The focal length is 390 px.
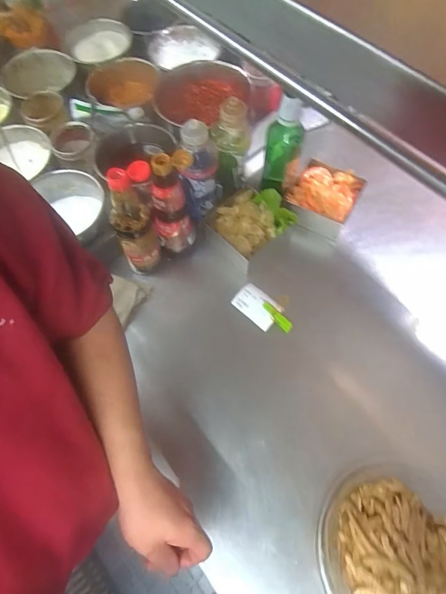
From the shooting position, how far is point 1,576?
29.9cm

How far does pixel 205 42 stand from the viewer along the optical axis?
0.88 m

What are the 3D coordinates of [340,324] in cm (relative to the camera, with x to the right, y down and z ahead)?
(21.4, 4.8, 73.0)

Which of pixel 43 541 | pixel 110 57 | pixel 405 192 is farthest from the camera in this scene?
pixel 110 57

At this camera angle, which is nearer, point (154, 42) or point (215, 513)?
point (215, 513)

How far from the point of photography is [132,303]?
0.69 meters

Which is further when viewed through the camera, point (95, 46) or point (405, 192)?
point (95, 46)

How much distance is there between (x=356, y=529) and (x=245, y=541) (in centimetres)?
15.8

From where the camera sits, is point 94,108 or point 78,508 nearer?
point 78,508

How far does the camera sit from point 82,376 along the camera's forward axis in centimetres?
41.4

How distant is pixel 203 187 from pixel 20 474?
50.7 centimetres

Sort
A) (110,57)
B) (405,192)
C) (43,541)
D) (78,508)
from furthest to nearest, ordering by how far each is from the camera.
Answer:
(110,57) > (405,192) > (78,508) > (43,541)

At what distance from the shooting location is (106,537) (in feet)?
4.26

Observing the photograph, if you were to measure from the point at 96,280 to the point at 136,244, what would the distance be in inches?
8.86

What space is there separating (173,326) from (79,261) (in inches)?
13.37

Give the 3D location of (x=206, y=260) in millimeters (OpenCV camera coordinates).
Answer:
(-31, -69, 733)

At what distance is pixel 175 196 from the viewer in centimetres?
61.4

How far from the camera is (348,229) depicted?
0.77m

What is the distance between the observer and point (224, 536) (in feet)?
1.88

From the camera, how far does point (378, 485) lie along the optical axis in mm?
532

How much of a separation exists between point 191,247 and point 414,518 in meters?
0.52

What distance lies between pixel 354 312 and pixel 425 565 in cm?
36.8

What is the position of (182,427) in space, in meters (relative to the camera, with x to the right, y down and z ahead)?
(-0.066, 0.210, 0.640)
